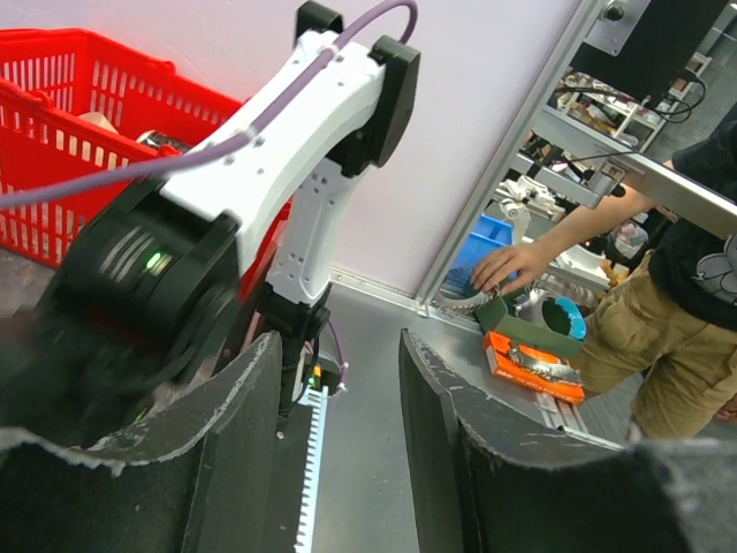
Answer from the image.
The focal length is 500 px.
How far does the spot at pixel (306, 422) sit from the spot at pixel (303, 105)?
A: 42.3 centimetres
B: 73.9 centimetres
A
Which is closest to the camera between the spot at pixel (303, 105) and the spot at pixel (306, 422)?
A: the spot at pixel (306, 422)
B: the spot at pixel (303, 105)
B
how far away is the spot at pixel (454, 35) from the camera in this shot
A: 76.1 centimetres
B: 50.2 centimetres
A
